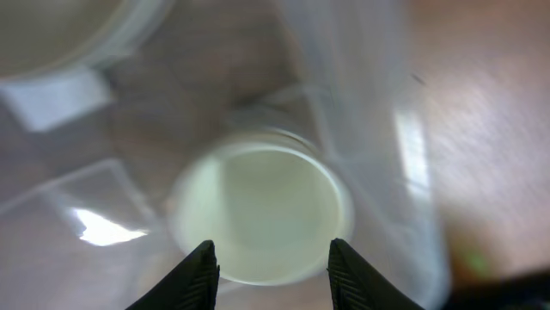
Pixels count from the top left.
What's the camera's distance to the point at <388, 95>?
8.7 inches
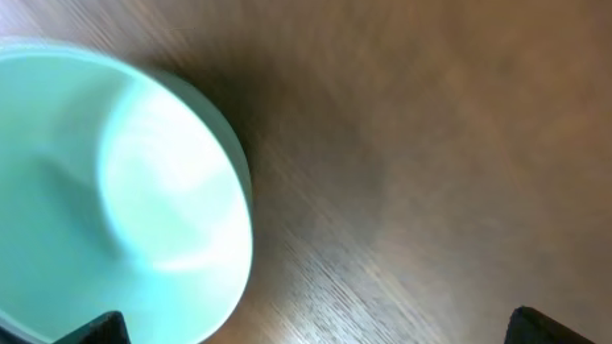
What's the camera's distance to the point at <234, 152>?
6.5 inches
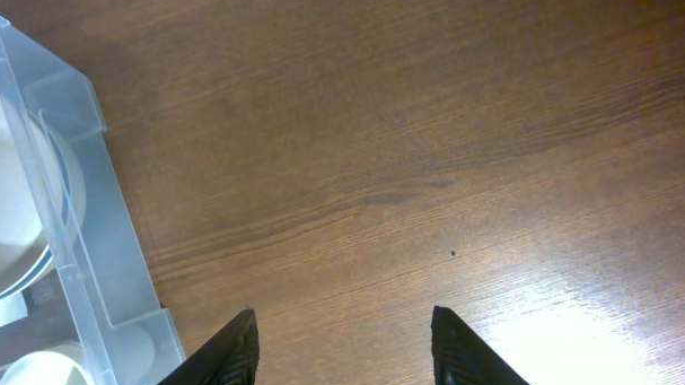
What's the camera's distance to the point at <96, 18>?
15.9 inches
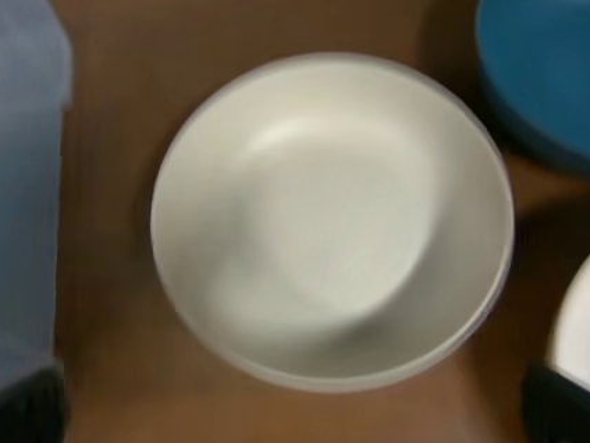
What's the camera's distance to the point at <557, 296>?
10.8 inches
